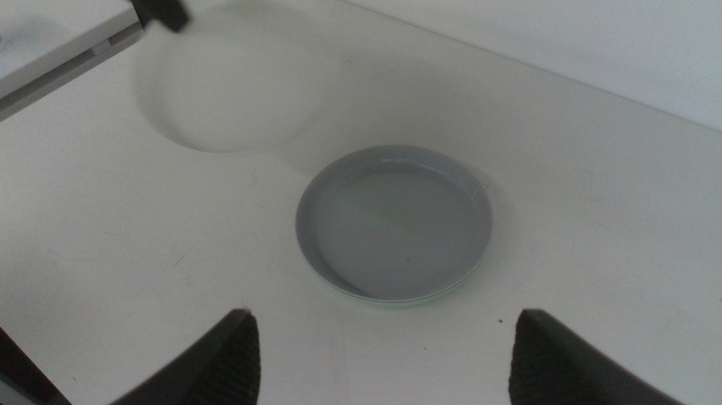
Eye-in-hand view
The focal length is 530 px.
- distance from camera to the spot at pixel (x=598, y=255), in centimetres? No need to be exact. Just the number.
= 47
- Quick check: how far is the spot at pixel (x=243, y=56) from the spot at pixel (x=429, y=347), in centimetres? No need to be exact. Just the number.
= 47
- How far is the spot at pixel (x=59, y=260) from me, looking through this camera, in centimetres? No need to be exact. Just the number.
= 52
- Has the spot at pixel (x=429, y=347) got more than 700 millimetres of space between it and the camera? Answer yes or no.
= No.
